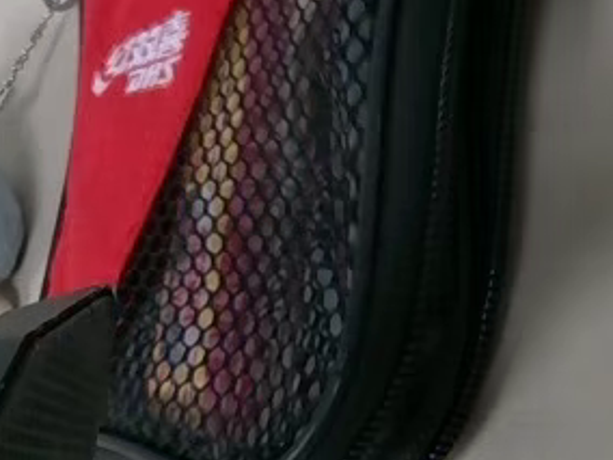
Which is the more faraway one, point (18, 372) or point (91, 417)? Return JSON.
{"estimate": "point (91, 417)"}
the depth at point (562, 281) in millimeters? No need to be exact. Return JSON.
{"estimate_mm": 121}
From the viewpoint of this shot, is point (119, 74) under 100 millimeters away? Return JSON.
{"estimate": false}
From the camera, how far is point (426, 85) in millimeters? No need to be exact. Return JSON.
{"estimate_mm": 122}
